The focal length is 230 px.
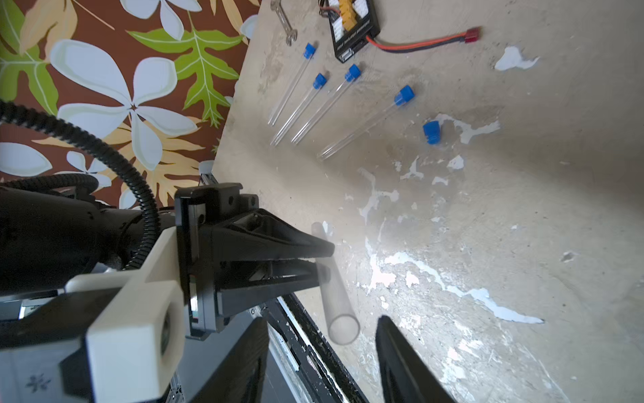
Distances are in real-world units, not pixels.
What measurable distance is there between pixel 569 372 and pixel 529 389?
0.109 feet

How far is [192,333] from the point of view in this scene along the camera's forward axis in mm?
157

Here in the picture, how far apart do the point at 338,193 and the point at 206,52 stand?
20.12 inches

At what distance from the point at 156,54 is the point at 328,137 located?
464 mm

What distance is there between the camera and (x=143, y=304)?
0.282ft

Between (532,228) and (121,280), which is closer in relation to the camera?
(121,280)

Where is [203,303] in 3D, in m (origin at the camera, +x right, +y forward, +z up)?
(-0.079, 0.150, -0.063)

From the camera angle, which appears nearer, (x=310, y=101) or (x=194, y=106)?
(x=310, y=101)

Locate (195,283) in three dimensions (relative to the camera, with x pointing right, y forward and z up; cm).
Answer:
(-8.4, 15.0, -5.1)

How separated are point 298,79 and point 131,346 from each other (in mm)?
433

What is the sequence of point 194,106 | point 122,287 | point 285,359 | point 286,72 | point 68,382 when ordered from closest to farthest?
point 68,382 → point 122,287 → point 285,359 → point 286,72 → point 194,106

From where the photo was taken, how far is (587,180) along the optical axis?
177 mm

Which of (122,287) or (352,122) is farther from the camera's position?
(352,122)

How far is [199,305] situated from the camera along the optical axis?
15.2 cm

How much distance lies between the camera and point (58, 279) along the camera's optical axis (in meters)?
0.133

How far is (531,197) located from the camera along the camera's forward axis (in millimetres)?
198

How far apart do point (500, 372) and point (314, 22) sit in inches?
20.28

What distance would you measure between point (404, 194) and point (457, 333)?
0.143 metres

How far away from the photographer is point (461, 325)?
225mm

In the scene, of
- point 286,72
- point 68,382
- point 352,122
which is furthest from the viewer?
point 286,72

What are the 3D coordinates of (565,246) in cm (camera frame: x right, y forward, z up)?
(19.4, 18.2, -3.4)

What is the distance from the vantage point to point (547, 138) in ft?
0.635

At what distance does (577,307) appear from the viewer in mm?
176
